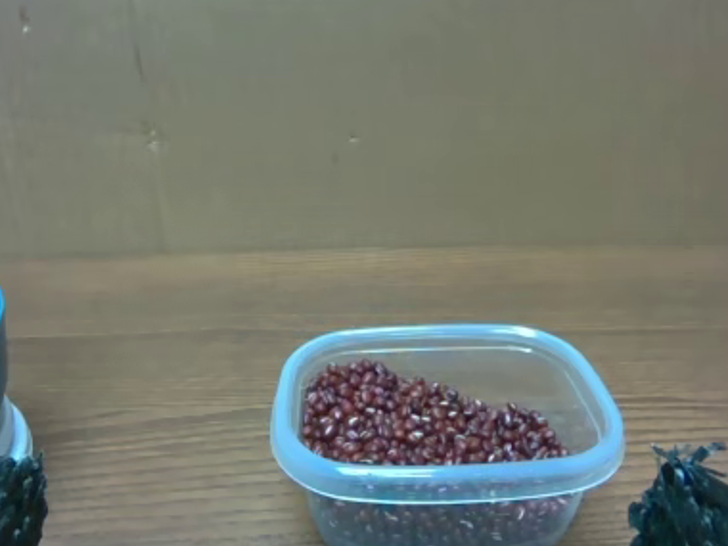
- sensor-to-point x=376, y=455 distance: 28 centimeters
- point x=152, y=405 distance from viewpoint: 41 centimeters
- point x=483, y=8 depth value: 54 centimeters
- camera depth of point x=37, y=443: 38 centimeters
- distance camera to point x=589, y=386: 31 centimeters
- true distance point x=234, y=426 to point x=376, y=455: 14 centimeters
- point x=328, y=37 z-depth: 55 centimeters
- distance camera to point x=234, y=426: 39 centimeters
